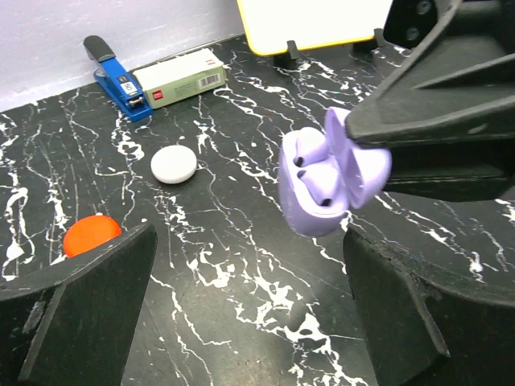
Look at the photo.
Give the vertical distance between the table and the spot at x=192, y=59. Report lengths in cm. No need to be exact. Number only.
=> 4
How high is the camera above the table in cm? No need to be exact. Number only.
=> 26
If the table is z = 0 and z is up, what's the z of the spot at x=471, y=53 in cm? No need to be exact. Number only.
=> 19
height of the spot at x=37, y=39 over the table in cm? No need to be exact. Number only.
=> 6
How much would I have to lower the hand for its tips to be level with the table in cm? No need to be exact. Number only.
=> 13
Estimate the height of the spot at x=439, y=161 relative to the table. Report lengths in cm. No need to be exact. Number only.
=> 16
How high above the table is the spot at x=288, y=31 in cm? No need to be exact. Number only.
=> 4
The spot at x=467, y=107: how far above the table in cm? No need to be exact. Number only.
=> 19
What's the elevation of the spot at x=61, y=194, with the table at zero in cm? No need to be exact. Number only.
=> 0
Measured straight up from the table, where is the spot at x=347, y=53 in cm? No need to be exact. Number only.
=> 0
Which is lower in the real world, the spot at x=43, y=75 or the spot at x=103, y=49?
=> spot at x=43, y=75
